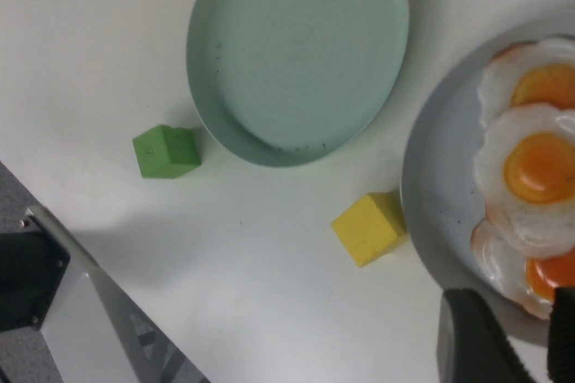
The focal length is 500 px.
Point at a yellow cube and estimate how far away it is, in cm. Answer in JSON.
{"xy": [369, 226], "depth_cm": 31.0}
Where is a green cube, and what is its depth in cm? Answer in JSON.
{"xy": [164, 147], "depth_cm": 39.3}
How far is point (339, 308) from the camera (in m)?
0.36
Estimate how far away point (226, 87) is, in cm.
40.2
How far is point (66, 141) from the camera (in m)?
0.51
